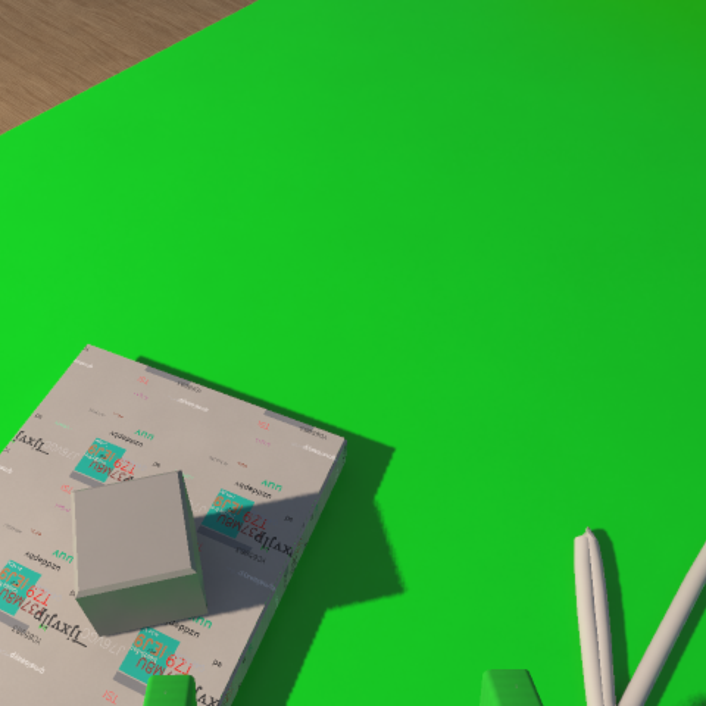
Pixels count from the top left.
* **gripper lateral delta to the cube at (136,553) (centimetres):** left 5
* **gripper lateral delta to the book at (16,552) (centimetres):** left 10
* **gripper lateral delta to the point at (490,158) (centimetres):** right 11
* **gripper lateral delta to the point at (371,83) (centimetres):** right 5
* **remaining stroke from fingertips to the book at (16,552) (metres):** 0.11
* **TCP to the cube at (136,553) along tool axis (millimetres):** 74
